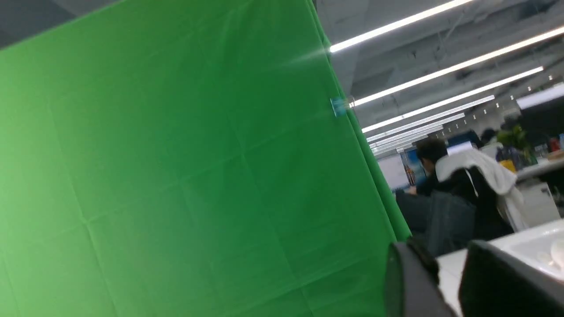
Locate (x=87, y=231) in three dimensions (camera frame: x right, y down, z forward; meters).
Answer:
(-0.367, 0.119, 0.727)

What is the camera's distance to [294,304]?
2.247 feet

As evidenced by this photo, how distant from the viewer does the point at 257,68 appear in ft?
2.308

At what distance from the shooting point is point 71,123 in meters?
0.739

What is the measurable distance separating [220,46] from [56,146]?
35.5cm

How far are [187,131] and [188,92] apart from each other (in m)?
0.069

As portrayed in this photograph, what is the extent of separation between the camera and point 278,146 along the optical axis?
698 mm

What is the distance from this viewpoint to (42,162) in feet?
2.432

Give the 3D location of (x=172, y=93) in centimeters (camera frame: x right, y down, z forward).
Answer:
(-21.2, -13.0, 72.2)

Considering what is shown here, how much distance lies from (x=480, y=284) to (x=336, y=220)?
1.950 ft

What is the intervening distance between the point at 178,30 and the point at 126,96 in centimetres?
15.3

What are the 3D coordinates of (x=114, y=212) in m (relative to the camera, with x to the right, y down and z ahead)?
(-0.316, 0.085, 0.724)

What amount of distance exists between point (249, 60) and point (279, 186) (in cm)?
22.8

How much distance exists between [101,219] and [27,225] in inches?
5.66

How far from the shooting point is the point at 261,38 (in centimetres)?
70.3

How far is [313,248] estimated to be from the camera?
68.6cm

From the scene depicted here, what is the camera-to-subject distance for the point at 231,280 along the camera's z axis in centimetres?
69.7

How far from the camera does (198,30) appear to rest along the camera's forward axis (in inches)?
28.24
